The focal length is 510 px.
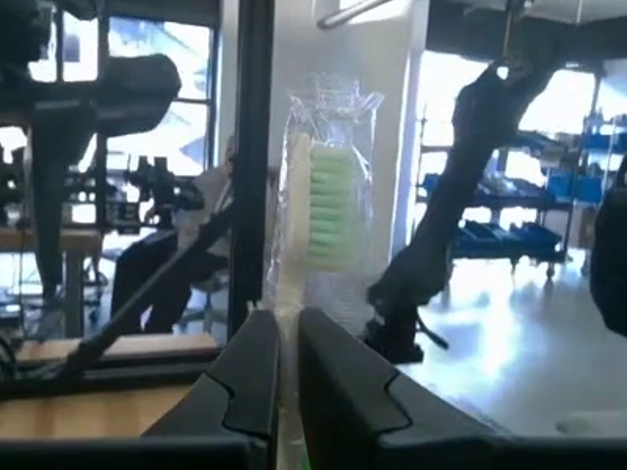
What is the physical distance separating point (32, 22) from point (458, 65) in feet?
16.28

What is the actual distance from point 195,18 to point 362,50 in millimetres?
1442

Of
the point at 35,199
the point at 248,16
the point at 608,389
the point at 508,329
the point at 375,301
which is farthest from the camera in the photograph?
the point at 508,329

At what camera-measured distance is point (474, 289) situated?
4.77m

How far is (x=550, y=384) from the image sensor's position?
115.16 inches

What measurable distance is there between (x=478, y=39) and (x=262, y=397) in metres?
5.39

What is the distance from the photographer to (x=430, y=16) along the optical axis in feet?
15.21

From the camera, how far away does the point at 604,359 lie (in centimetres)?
336.7

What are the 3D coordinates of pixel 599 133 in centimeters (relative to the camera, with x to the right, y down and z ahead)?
(269.4, -96.6, 522.2)

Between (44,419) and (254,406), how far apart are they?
0.56 m

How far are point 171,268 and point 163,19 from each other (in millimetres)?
4077

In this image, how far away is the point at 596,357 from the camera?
3355 millimetres

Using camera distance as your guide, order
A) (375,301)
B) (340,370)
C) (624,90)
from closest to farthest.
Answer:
1. (340,370)
2. (375,301)
3. (624,90)

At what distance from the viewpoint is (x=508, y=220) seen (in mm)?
5162

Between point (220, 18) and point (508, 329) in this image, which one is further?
point (220, 18)

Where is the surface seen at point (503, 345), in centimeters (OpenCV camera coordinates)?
(120.7, 71.2, 345.8)

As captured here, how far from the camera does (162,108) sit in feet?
0.82

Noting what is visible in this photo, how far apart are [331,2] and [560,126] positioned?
102.08 inches

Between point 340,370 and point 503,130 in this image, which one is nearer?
point 340,370

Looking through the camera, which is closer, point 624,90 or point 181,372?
point 181,372

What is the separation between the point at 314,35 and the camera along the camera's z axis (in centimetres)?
429.3

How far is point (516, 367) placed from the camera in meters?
3.10

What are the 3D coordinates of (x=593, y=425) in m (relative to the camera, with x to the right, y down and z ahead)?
(0.384, 0.265, 0.761)
